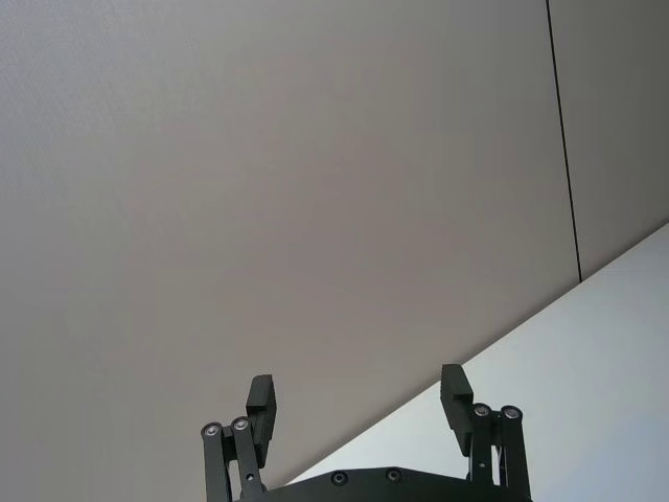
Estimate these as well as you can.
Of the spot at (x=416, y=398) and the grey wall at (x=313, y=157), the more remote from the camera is the spot at (x=416, y=398).
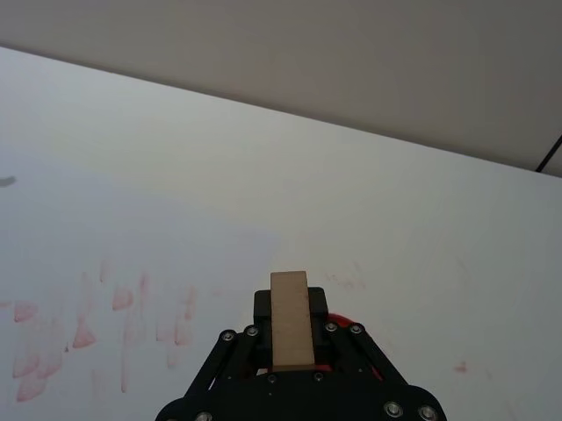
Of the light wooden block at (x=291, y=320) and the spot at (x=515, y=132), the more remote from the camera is the spot at (x=515, y=132).
